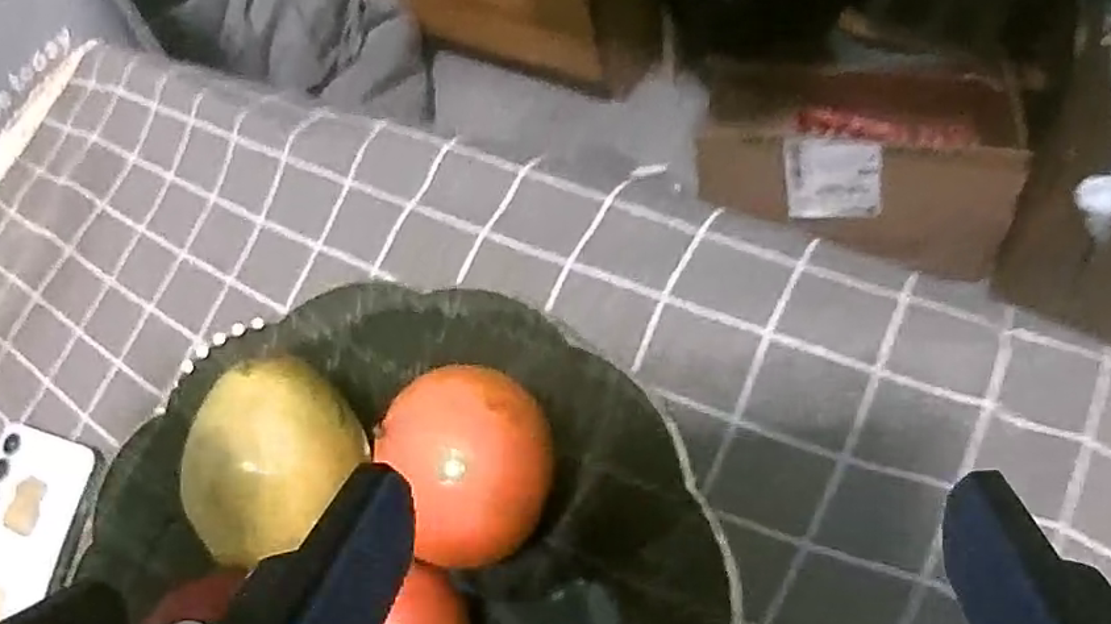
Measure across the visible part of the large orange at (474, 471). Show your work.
Actual size ≈ 6.2 cm
Edges: (431, 371), (509, 553)
Apparent size = √((509 - 431)² + (553 - 371)²) = 198 px
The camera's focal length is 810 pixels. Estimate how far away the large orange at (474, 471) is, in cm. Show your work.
Depth = focal length · actual size / apparent size = 810 · 6.2 / 198 = 25.4 cm
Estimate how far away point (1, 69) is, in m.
0.387
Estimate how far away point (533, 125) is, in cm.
86.3
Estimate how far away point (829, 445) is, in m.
0.267
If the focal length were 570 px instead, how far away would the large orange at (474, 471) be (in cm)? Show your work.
Depth = focal length · actual size / apparent size = 570 · 6.2 / 198 = 17.8 cm
